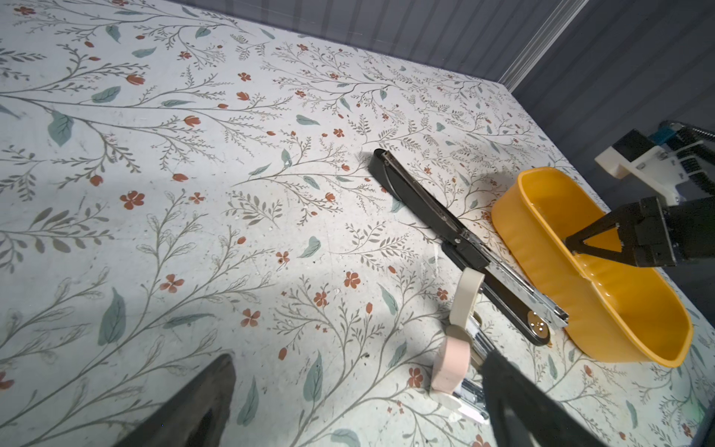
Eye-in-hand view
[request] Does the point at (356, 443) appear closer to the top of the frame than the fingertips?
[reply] no
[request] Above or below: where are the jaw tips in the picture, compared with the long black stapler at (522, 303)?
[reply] below
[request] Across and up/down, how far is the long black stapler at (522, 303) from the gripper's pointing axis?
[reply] 19.5 cm right and 12.2 cm down
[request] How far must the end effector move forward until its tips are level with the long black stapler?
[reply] 16.0 cm
